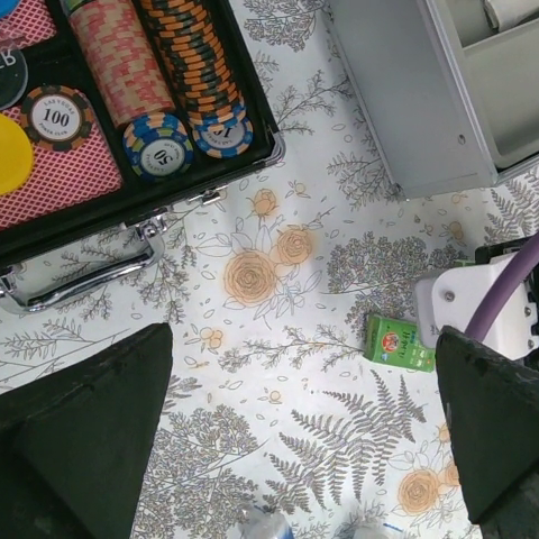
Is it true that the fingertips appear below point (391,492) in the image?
No.

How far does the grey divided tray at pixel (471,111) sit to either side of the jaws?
Right 9.4 centimeters.

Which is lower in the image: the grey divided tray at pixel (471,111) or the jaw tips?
The jaw tips.

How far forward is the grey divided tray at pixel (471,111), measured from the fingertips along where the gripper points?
Roughly 16.1 centimeters.

